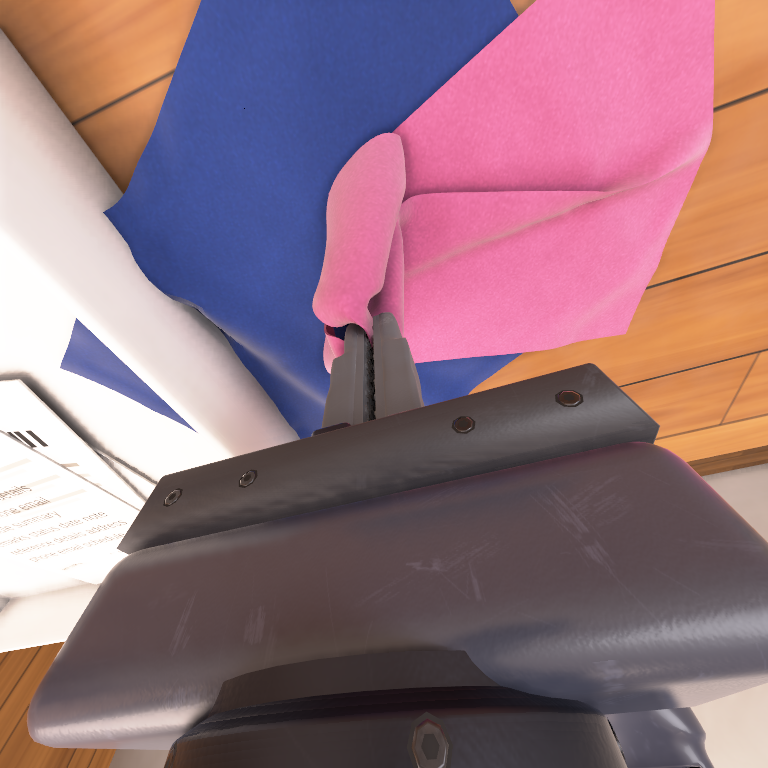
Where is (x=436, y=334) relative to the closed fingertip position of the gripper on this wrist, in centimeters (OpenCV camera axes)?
(5.0, -1.7, 10.6)

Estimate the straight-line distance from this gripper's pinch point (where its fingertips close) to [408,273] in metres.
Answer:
0.088

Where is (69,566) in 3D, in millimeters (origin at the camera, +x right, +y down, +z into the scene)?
(-501, 291, 478)

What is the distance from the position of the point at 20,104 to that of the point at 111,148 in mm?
36

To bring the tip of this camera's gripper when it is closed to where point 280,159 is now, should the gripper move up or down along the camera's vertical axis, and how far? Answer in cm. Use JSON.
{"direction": "up", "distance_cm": 11.1}

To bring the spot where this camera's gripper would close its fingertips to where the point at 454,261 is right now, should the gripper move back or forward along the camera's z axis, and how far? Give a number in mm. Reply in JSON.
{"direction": "forward", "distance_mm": 68}

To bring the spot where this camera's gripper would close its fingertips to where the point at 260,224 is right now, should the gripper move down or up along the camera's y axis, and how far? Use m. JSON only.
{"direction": "up", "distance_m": 0.082}

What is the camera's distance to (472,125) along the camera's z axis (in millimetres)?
175

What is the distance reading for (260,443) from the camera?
0.257 m

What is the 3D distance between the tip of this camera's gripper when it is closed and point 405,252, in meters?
0.086

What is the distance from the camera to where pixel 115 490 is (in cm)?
35.6

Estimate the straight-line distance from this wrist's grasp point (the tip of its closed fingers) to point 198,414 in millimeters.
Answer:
136

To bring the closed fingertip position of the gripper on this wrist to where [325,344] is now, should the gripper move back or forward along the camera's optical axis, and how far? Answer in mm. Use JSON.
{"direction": "forward", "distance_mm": 90}

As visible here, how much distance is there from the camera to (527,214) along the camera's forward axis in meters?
0.189

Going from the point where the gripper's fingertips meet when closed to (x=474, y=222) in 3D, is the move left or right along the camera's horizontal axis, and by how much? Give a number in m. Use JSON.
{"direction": "right", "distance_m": 0.062}

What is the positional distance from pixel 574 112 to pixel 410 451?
0.230 m

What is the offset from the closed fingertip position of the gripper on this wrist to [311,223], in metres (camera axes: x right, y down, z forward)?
(-0.045, -0.084, 0.051)

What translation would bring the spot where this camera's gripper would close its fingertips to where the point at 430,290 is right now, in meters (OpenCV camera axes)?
(0.041, -0.048, 0.081)

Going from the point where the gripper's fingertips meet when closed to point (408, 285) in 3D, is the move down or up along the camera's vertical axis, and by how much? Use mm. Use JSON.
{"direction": "up", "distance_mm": 50}

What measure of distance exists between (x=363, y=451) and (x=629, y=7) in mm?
261
